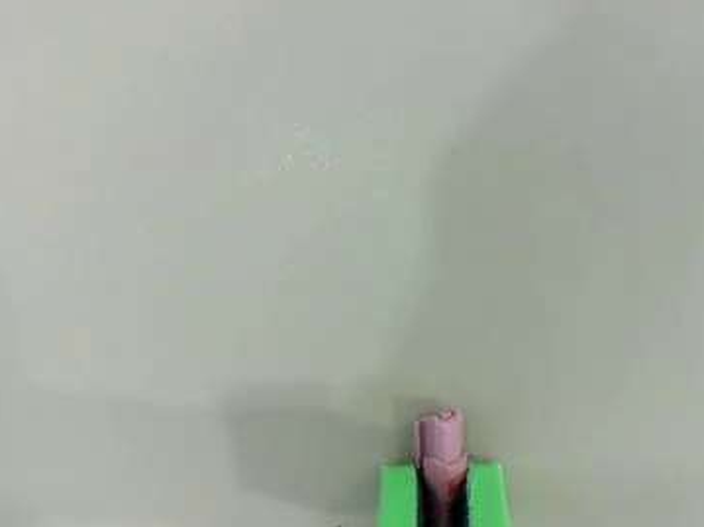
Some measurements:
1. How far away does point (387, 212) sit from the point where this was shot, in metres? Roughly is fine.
0.13 metres from the camera.
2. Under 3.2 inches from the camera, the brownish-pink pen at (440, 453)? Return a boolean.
False
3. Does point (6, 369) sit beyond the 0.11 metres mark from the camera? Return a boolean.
True
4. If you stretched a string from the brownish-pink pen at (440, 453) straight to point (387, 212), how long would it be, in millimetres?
Close to 52 millimetres.
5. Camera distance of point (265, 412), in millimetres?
153 millimetres, roughly.
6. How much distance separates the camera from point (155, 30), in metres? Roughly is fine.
0.13 metres or so.
